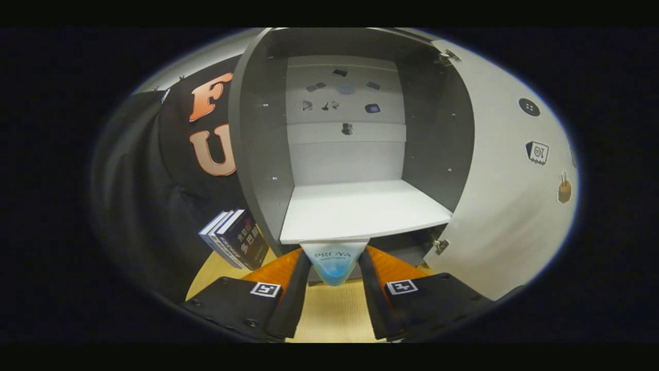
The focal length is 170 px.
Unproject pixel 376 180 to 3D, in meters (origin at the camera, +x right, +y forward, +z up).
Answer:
(0.143, 0.539, 0.046)

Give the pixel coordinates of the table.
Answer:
[329, 314]

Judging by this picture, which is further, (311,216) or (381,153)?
(381,153)

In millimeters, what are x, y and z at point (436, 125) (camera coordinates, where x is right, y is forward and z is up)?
(238, 307, 176)

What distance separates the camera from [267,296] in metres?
0.062

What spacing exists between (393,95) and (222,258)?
86.0 cm

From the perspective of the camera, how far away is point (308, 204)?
1.258 ft

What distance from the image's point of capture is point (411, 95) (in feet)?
1.202

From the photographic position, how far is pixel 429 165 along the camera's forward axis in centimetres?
37.0

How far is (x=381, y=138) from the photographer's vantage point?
0.476 meters

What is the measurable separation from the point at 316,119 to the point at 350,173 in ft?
0.707

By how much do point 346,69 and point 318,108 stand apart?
0.167m

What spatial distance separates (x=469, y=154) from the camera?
0.227 meters

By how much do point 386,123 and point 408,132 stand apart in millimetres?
73

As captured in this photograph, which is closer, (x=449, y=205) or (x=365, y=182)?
(x=449, y=205)

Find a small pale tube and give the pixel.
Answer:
[333,263]

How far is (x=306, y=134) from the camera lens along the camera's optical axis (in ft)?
1.465

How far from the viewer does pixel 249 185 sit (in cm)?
17.4

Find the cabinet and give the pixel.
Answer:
(257, 154)

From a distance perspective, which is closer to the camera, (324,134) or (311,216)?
(311,216)
